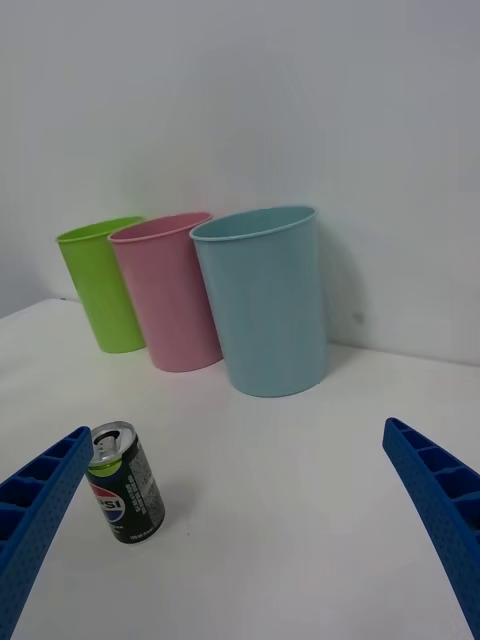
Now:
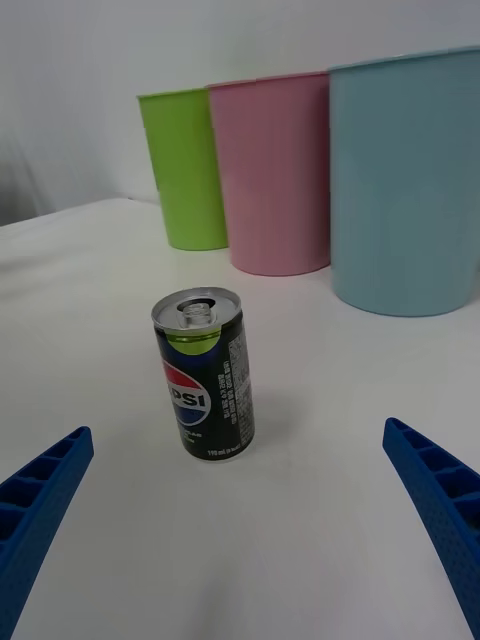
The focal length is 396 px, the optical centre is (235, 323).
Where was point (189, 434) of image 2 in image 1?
[115, 527]
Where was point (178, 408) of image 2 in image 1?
[104, 511]
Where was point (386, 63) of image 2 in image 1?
[222, 242]
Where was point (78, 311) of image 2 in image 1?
[24, 428]
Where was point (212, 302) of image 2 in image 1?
[117, 433]
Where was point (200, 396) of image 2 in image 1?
[116, 501]
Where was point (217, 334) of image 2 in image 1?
[120, 460]
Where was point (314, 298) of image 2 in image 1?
[214, 389]
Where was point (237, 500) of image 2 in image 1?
[152, 568]
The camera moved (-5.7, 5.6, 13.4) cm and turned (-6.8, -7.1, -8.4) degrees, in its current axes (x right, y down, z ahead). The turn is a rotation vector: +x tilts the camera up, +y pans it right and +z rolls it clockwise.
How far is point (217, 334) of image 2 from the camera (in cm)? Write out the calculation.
Match in image 1: (120, 460)
Lens distortion: small
With the camera's turn undone = (120, 460) rotated by (6.8, 7.1, 8.4) degrees = (160, 393)
Disparity in y = 393 - 334 = 59 px
Pixels from centre = 393 - 323 = 70 px
Depth = (focal length * move down - pixels from centre * move ahead) / disparity = (396 * 5.6 - 70 * 13.4) / 59 = (2217.6 - 938) / 59 = 1279.6 / 59 = 21.7 cm
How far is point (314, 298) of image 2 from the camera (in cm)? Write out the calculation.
Match in image 1: (214, 389)
Lens distortion: small
With the camera's turn undone = (214, 389) rotated by (6.8, 7.1, 8.4) degrees = (257, 341)
Disparity in x = 257 - 314 = -57 px
Pixels from centre = 257 - 235 = 22 px
Depth = (focal length * move right - pixels from centre * move ahead) / disparity = (396 * (-5.7) - 22 * 13.4) / (-57) = (-2257.2 - 294.8) / (-57) = -2552 / (-57) = 44.8 cm
